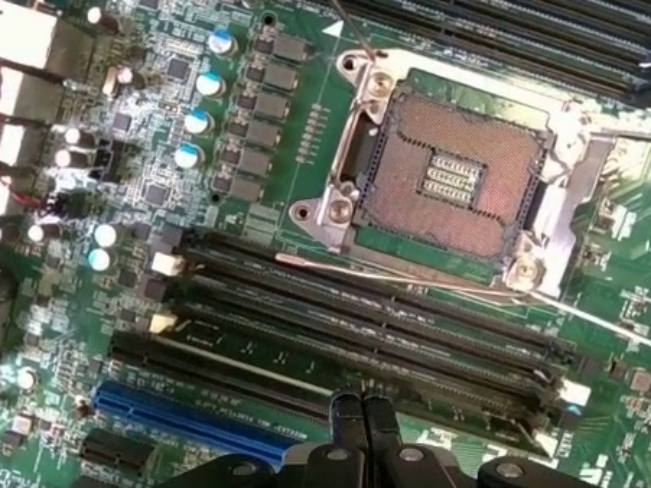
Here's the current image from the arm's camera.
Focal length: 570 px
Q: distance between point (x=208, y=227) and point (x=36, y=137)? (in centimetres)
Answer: 6.9
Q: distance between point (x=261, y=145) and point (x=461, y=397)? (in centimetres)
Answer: 11.8
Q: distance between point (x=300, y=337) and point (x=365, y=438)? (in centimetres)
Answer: 9.1
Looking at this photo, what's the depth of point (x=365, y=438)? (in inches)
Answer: 4.9
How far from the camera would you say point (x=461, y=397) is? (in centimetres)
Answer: 21.0
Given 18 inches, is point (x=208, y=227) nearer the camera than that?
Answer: yes
